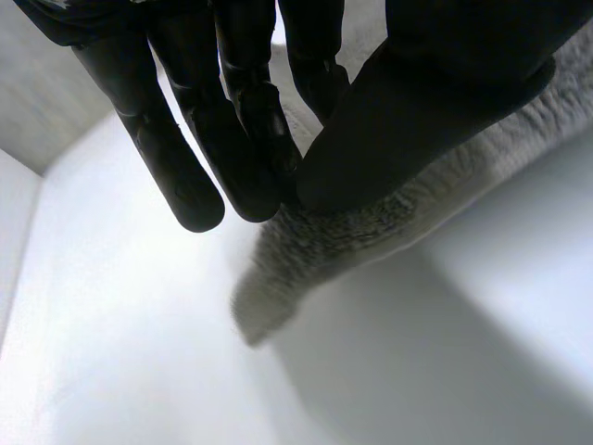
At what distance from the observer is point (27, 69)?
57.9 centimetres

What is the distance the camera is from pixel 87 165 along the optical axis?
0.56m

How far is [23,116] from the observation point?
0.61 meters

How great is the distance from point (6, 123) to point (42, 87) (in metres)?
0.09

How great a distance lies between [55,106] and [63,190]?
0.17 m

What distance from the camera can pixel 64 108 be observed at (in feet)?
2.06

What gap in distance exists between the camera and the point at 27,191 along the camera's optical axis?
58.9cm

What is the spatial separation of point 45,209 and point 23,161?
166mm

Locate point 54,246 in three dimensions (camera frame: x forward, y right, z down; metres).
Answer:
(0.454, -0.306, 0.026)

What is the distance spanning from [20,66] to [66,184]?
0.668 feet

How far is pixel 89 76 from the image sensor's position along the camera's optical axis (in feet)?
2.02

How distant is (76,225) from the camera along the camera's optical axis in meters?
0.46

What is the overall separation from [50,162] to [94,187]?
0.24 meters

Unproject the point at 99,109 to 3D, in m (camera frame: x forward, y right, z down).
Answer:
(0.649, -0.355, -0.208)

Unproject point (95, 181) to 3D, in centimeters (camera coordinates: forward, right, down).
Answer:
(51.0, -28.4, -6.3)

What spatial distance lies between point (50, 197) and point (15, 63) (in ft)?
0.72

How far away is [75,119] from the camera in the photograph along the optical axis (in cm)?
64.2

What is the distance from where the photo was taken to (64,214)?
0.50 m
